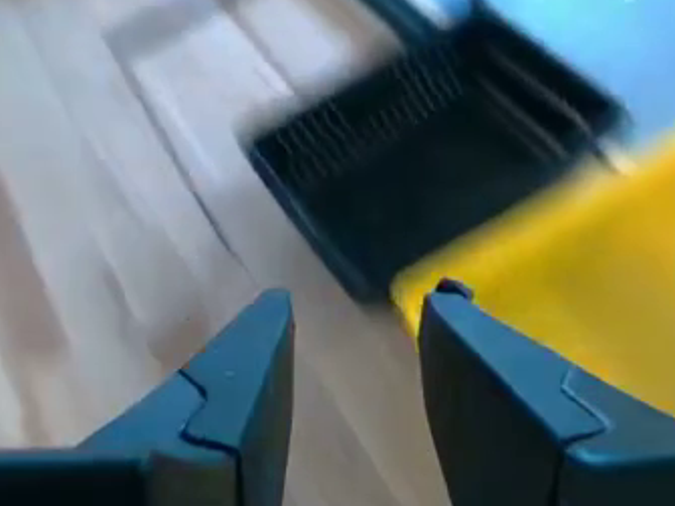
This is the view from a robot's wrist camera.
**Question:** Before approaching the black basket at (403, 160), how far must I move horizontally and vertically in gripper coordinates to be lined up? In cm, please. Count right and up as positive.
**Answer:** 5.1, -5.4

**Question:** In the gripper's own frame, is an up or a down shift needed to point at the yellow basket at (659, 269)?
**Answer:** down

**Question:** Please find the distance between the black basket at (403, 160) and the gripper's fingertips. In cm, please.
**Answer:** 27.8

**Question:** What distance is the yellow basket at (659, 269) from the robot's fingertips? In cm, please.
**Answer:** 26.4

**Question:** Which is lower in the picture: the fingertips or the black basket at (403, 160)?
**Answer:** the fingertips

